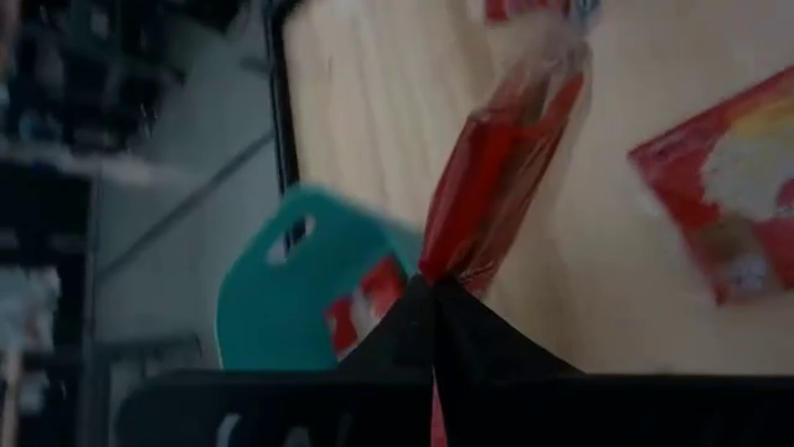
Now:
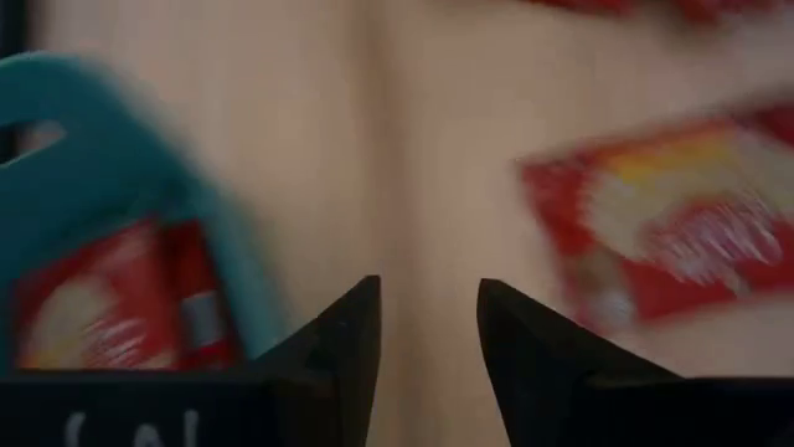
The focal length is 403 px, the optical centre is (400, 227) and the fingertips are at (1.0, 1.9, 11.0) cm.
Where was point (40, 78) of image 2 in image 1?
[307, 201]
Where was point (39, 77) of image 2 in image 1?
[307, 200]
